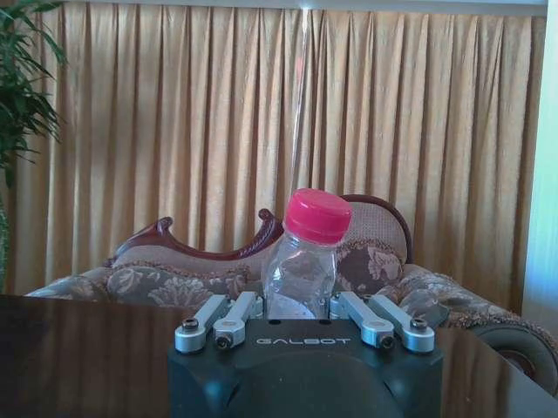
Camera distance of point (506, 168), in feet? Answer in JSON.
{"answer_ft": 7.7}

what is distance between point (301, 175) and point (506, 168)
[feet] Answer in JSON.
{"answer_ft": 4.7}

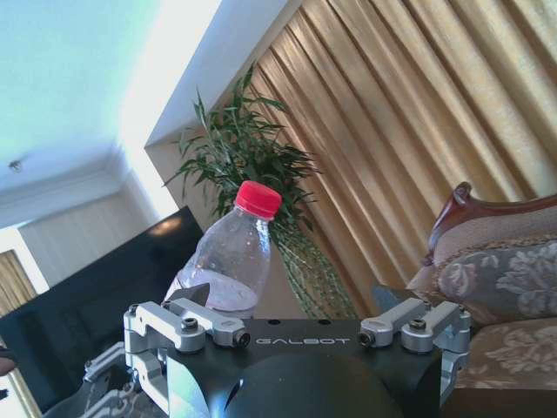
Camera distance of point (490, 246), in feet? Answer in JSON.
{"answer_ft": 4.3}

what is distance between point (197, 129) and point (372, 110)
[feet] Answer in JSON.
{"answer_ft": 5.1}

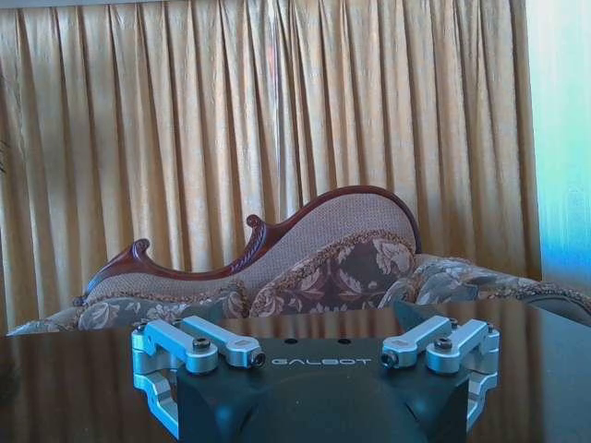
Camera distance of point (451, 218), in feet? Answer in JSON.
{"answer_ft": 7.7}

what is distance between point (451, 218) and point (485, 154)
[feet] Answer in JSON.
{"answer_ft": 1.6}

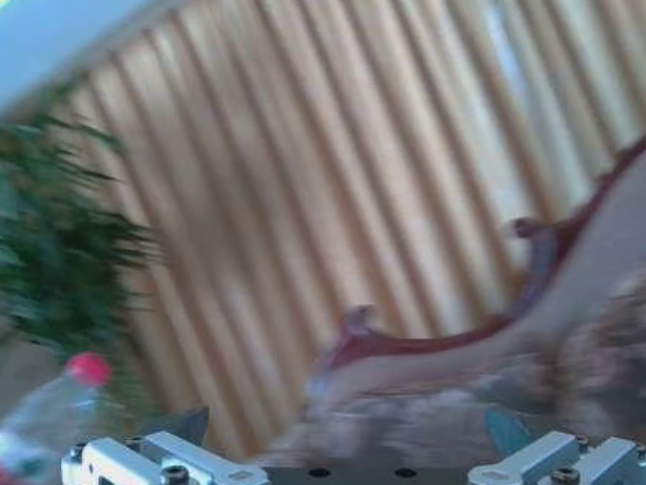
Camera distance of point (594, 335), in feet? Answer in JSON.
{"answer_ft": 4.5}

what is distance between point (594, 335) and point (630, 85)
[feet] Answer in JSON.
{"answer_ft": 3.6}

